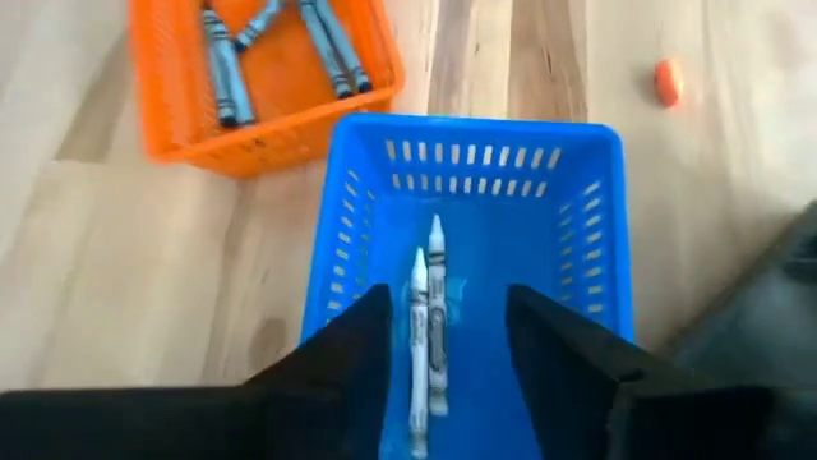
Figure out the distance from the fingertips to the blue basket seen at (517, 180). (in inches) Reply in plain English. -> Straight-line range from the fingertips to the blue basket seen at (517, 180): 4.1 in.
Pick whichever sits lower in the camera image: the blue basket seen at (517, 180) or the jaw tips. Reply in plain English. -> In the camera image, the jaw tips appear lower than the blue basket seen at (517, 180).
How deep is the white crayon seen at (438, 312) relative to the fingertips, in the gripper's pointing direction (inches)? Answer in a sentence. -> For the fingertips to be even with the white crayon seen at (438, 312), the arm must advance 2.8 in.
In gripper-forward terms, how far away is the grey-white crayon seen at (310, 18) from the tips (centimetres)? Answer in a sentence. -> Along where the gripper points, the separation between its tips and the grey-white crayon seen at (310, 18) is 17.0 cm.
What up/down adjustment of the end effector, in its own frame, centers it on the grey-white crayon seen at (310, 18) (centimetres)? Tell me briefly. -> It's 8.6 cm up.
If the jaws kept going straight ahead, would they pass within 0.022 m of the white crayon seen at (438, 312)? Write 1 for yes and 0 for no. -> 0
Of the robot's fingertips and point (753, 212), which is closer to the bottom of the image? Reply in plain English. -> The robot's fingertips are nearer the bottom of the image than point (753, 212).
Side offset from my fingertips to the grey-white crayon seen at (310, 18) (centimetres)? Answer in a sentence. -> The horizontal offset in the image from the tool tip to the grey-white crayon seen at (310, 18) is 7.2 cm left.
